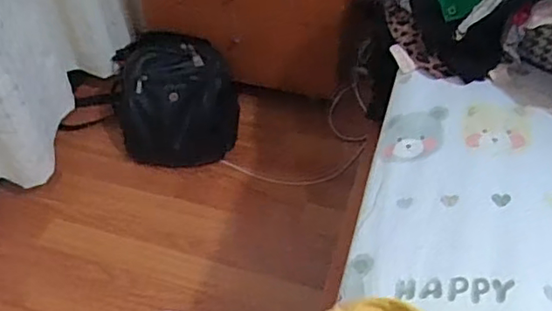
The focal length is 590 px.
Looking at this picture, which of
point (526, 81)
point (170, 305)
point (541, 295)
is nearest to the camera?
point (541, 295)

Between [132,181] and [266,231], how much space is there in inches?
13.69

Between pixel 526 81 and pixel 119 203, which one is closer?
pixel 526 81

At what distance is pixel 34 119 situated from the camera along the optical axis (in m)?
1.18

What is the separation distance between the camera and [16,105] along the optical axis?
1.10 metres

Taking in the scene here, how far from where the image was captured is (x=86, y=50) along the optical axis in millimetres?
1446

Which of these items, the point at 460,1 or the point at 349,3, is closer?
the point at 460,1

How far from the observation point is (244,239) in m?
1.26

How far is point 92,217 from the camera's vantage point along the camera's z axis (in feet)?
4.26

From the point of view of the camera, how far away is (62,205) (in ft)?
4.29

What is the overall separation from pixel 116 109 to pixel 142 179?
0.21 metres

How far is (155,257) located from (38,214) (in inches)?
11.03

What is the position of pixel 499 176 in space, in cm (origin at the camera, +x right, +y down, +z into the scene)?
(27.1, 2.5, 71.6)

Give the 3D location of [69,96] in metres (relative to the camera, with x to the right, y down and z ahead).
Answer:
(-0.486, -0.139, 1.383)

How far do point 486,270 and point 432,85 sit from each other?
316mm

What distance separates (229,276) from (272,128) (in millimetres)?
427

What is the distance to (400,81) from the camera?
89.7 cm

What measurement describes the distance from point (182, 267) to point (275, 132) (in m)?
0.43

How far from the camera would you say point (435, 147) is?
0.77 meters

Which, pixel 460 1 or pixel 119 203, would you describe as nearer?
pixel 460 1

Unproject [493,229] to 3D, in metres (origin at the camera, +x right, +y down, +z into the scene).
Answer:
(0.246, 0.084, 0.666)

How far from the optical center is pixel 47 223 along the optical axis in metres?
1.27

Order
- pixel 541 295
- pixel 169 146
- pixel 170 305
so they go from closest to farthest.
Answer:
1. pixel 541 295
2. pixel 170 305
3. pixel 169 146
